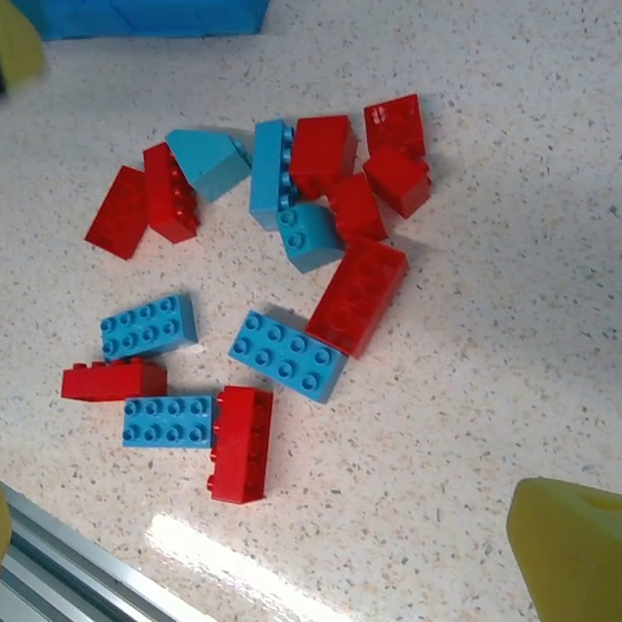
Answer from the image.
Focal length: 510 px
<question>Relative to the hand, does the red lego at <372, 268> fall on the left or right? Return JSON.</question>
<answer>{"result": "right"}</answer>
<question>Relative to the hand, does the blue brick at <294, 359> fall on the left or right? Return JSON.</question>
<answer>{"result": "right"}</answer>
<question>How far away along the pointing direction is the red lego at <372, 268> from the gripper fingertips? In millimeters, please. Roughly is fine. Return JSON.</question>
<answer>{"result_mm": 199}</answer>
